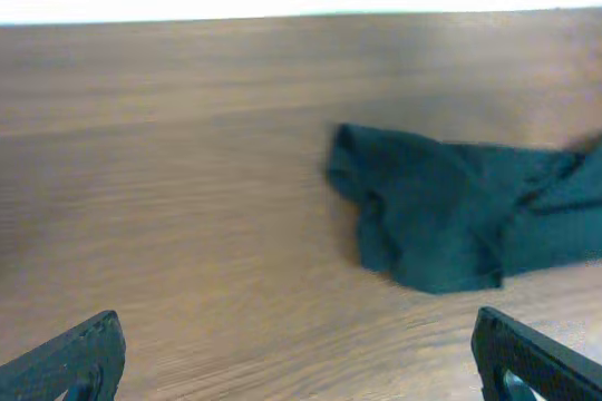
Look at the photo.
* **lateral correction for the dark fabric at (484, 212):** right
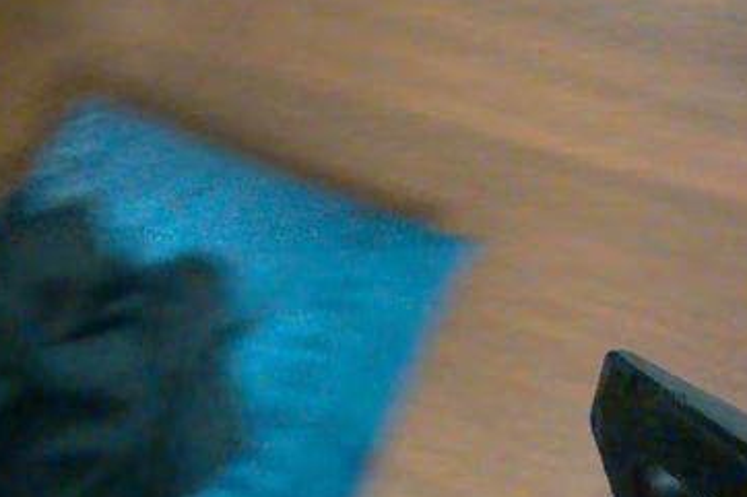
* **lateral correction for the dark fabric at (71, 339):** left
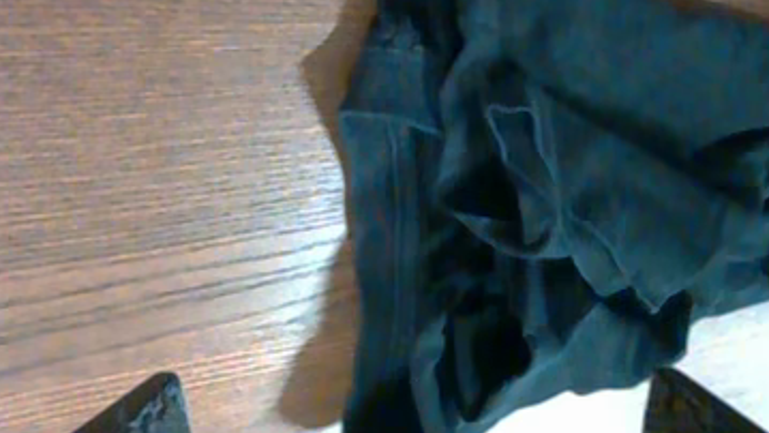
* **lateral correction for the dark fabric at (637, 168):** right
